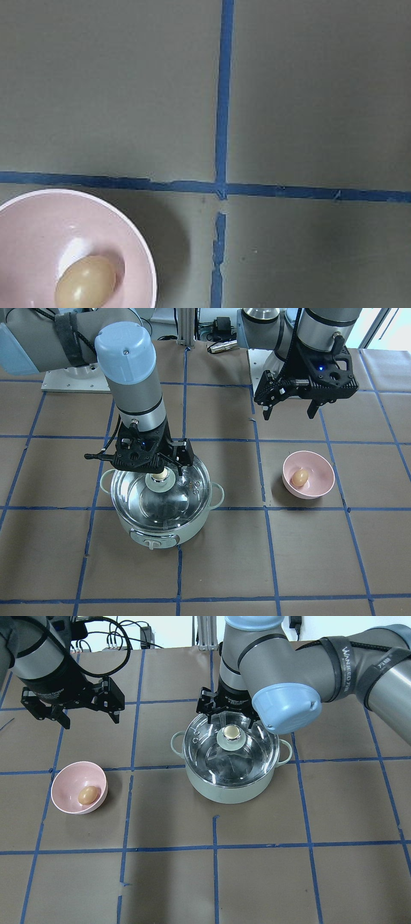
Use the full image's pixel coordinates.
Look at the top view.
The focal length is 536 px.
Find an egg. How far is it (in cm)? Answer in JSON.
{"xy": [86, 285], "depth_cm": 44.2}
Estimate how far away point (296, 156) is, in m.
0.472
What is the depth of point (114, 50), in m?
0.463
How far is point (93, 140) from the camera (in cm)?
46.9
